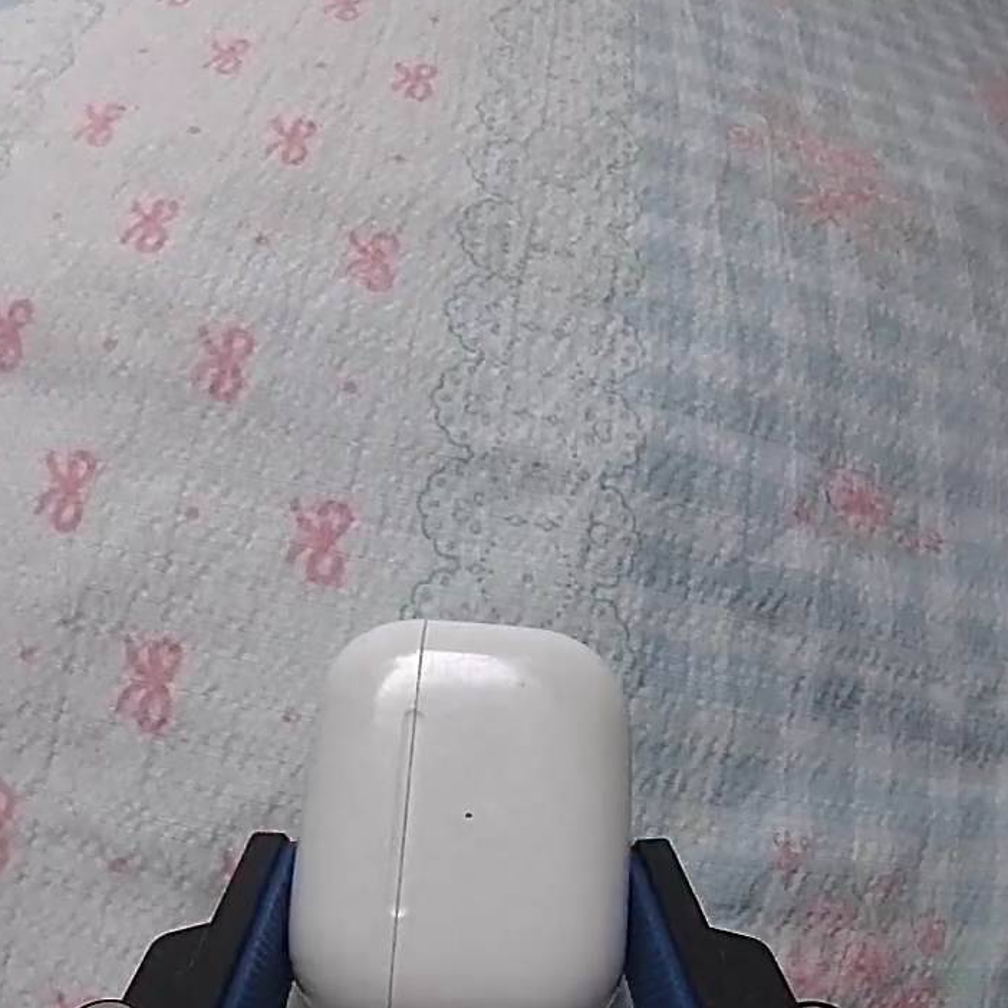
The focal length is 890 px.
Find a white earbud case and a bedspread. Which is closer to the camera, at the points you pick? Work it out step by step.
White earbud case: pixel (458, 913), depth ≈ 10.1 cm
Bedspread: pixel (315, 201), depth ≈ 17.1 cm
Compare the depths: 10.1 < 17.1
Closer: white earbud case
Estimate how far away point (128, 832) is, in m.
0.135
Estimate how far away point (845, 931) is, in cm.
14.5
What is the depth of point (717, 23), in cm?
21.4
